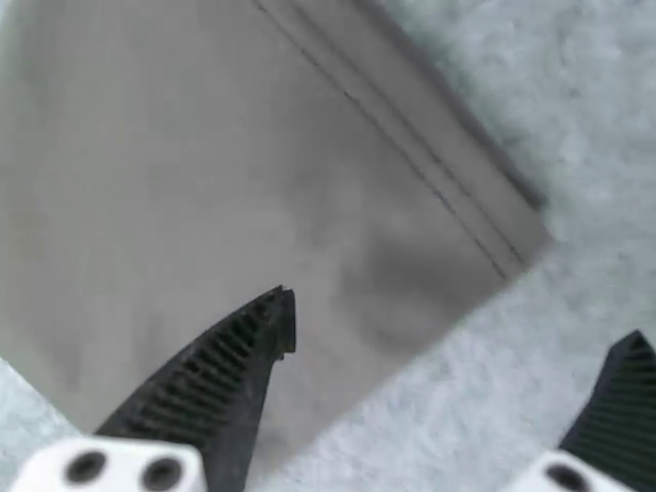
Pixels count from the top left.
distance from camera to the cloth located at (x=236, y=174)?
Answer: Roughly 15.6 centimeters
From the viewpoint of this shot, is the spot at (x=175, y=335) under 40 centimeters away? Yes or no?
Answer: Yes
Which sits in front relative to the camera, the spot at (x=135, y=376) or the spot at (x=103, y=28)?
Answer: The spot at (x=103, y=28)
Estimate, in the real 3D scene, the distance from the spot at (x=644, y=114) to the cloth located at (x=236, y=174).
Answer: Roughly 12.5 centimeters
